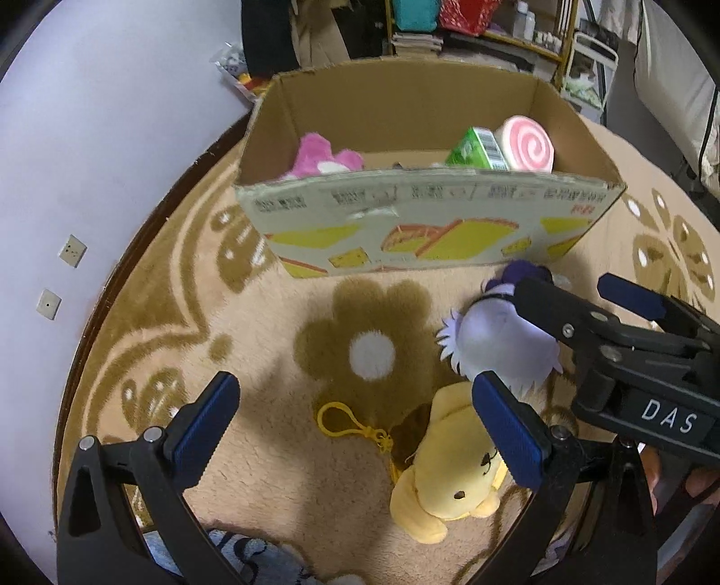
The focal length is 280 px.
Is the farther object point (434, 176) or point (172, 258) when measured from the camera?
point (172, 258)

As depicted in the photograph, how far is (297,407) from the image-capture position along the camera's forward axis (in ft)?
0.580

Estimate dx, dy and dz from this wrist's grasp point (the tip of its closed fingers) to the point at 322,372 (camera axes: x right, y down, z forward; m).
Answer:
(-0.023, 0.020, 0.056)

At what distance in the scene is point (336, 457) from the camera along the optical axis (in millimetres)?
162

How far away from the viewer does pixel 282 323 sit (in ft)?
0.667

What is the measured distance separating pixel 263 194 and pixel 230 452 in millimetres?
177

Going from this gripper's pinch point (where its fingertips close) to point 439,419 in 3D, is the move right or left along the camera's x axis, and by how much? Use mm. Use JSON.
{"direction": "right", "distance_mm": 48}

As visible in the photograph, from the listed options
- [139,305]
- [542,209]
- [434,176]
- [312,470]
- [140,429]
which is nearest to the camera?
[434,176]

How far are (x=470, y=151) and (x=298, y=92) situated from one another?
0.493 ft

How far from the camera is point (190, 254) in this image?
10.03 inches

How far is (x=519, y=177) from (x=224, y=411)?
165mm

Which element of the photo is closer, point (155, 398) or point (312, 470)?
point (312, 470)

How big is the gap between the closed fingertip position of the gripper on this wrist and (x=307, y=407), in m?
0.071

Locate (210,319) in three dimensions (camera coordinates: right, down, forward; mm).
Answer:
(-132, 23, 227)

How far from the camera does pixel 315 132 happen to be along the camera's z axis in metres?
0.234

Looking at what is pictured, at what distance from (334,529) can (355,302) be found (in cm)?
17.2

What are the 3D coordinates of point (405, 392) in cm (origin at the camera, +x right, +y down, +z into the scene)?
(3.3, 6.7, 17.8)

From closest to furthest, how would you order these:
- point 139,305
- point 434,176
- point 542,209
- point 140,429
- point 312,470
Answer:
point 434,176, point 542,209, point 312,470, point 140,429, point 139,305

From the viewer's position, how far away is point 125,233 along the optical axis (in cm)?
73.8

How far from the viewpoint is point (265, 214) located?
138 mm

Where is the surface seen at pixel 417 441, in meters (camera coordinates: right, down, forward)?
(0.036, 0.086, 0.143)

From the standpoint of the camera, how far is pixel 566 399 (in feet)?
0.526

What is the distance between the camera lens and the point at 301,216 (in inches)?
5.59

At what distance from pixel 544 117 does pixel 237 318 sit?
1.076 feet

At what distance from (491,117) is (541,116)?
0.052 metres

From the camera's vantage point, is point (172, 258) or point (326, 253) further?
point (172, 258)

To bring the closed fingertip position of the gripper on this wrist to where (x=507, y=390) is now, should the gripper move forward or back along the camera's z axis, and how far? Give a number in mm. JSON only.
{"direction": "back", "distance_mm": 45}
